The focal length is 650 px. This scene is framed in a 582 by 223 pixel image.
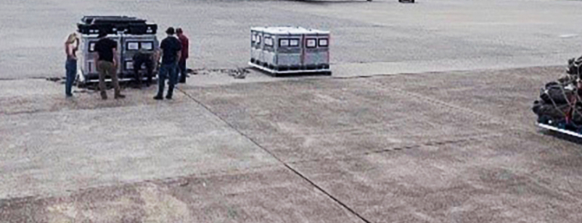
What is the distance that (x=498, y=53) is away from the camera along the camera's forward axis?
75.6 feet

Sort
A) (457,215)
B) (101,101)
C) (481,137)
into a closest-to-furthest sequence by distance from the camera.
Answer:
(457,215)
(481,137)
(101,101)

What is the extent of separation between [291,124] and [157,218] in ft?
16.0

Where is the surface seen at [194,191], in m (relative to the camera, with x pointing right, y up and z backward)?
(-1.13, -0.94, -7.59)

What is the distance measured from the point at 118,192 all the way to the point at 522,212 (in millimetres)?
4531

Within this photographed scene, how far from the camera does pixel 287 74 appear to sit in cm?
1683

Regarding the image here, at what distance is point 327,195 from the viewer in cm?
758

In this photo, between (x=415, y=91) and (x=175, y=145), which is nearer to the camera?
(x=175, y=145)

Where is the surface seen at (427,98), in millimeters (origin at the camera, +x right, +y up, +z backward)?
(2920, 277, -13989)

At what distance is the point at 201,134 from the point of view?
10.5m

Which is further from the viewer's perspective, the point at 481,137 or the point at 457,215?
the point at 481,137

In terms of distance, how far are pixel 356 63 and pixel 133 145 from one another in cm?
1106

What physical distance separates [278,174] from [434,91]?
7548mm

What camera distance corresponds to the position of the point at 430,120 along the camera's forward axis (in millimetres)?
11863

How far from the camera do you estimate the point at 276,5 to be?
50413mm

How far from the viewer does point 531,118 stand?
12.3 metres

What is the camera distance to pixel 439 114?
12.4 metres

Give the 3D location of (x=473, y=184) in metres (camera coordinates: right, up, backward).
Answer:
(2.27, -0.90, -8.15)

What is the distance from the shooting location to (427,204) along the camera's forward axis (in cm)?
735

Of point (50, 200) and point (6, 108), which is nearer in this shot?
point (50, 200)

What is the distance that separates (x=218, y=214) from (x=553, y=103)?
263 inches

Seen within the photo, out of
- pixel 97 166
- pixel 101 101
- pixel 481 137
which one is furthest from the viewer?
pixel 101 101

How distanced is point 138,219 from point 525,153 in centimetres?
593
